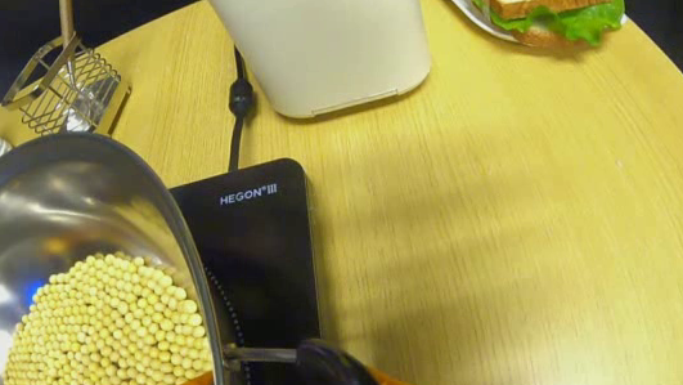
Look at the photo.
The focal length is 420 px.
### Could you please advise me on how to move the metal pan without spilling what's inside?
Hold it firmly by the handle and keep it level while moving it slowly.

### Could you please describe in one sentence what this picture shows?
A metal pan of round, pale yellow beans is beside a flat black device marked HEGON on a light wooden table, with an off-white container, a wire basket and a sandwich on a plate further back.

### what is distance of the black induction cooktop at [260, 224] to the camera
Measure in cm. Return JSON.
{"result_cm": 22.1}

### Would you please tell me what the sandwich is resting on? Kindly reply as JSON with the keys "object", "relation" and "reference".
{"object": "sandwich", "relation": "on", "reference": "plate"}

